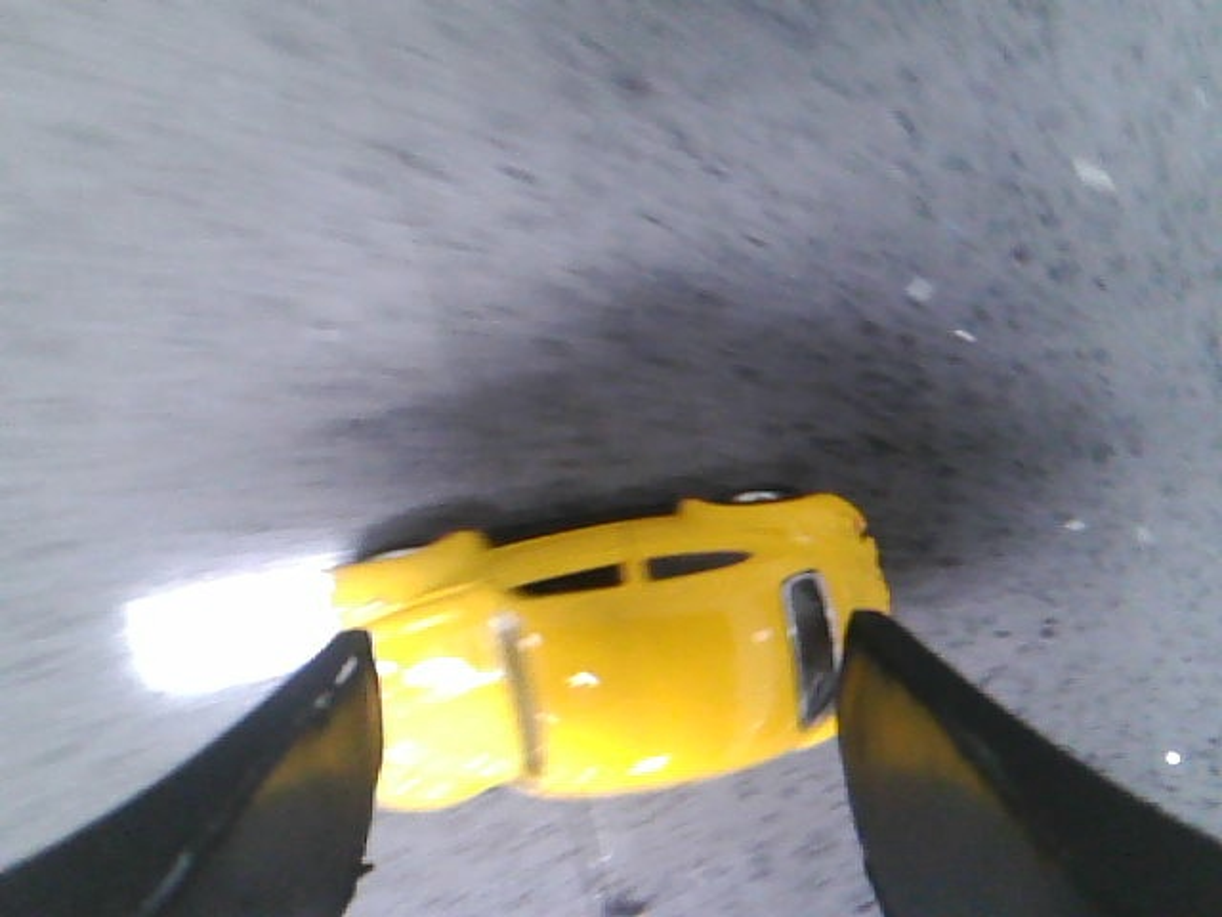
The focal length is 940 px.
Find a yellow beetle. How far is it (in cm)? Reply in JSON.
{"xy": [655, 650], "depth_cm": 14.4}
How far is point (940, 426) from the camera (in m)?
0.187
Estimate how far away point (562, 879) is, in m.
0.196
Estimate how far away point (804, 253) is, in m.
0.181
